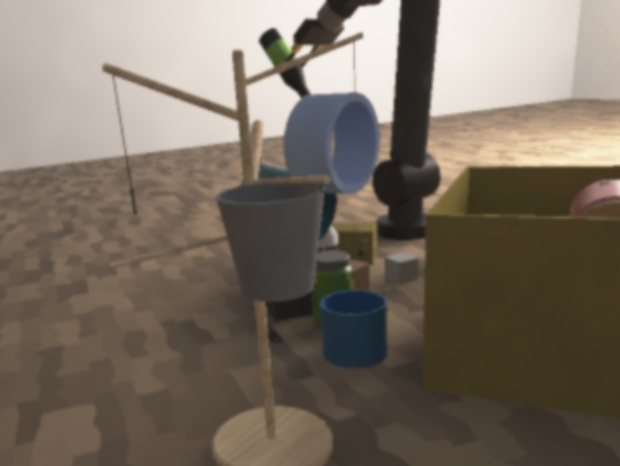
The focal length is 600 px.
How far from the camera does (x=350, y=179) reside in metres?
0.599

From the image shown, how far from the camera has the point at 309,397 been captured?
727 millimetres

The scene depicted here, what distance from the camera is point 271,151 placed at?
9.723 ft

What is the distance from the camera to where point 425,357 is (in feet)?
2.379

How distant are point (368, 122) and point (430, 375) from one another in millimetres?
321

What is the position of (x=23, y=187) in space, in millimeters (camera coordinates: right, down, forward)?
(-1204, -192, 2449)

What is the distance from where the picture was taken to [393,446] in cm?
62.5

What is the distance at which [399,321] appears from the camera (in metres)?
0.939

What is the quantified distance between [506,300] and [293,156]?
0.294 metres

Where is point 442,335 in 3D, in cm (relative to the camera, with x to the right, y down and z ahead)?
(15.5, 12.1, 71.0)

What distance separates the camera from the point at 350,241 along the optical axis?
120.8 cm

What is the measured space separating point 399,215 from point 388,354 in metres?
0.590

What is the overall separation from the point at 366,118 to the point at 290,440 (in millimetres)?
337

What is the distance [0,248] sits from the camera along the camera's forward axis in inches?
59.69
